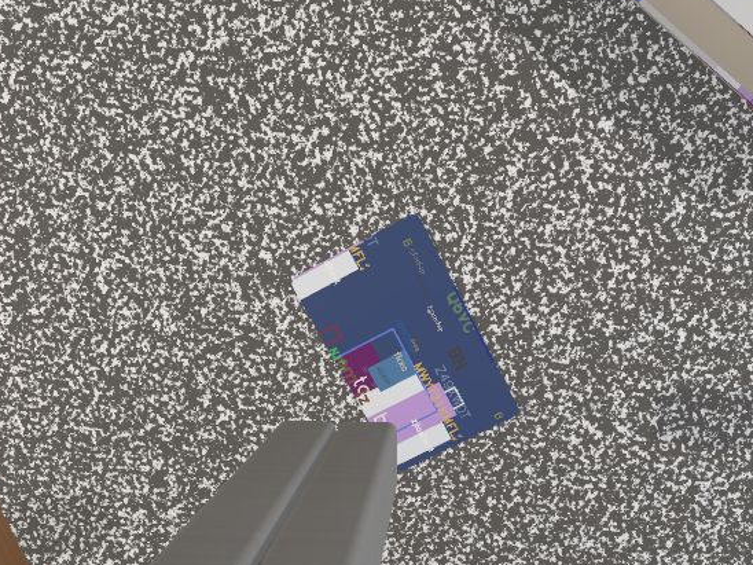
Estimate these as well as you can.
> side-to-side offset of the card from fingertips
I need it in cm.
0.9 cm to the right.
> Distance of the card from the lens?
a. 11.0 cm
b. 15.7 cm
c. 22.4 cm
b.
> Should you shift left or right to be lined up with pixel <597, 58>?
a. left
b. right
b.
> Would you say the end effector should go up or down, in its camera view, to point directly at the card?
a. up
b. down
a.
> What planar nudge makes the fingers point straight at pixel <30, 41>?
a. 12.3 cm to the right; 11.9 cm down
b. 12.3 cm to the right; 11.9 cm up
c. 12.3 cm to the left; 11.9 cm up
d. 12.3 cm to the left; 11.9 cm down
c.
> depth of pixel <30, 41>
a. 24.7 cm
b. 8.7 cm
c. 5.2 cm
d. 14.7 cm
d.
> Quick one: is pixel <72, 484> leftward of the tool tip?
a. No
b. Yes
b.
